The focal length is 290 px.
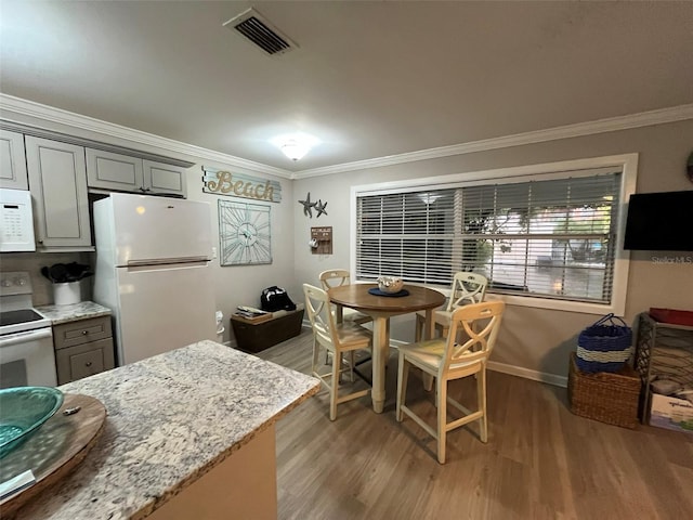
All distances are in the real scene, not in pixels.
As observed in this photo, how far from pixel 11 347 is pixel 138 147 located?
1833 mm

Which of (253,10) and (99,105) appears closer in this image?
(253,10)

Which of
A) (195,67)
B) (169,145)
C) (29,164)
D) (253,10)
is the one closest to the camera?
(253,10)

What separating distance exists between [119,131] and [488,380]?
4104mm

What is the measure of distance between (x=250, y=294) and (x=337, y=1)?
328cm

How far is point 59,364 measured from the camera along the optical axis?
77.7 inches

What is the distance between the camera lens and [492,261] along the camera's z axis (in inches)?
119

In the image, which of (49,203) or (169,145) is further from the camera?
(169,145)

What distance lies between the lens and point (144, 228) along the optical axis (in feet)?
7.44

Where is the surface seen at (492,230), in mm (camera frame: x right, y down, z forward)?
(1523, -311, 2992)

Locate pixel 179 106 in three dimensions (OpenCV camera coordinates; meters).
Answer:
(-1.24, -1.13, 2.11)

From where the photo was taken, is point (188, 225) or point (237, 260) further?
point (237, 260)

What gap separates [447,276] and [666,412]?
1913 millimetres

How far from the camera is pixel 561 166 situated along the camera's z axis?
2572mm

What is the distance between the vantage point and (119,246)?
2.14m

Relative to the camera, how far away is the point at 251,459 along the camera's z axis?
34.3 inches

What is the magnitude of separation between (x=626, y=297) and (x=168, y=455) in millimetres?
3279

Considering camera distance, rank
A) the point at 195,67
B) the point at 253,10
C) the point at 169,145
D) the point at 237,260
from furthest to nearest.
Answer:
the point at 237,260, the point at 169,145, the point at 195,67, the point at 253,10

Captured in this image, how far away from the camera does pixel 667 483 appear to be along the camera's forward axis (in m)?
1.64

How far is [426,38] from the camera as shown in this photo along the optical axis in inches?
55.0

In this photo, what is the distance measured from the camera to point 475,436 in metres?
2.04

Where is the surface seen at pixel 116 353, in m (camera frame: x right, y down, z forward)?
(-1.80, 0.73, 2.23)

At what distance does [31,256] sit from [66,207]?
0.48 m
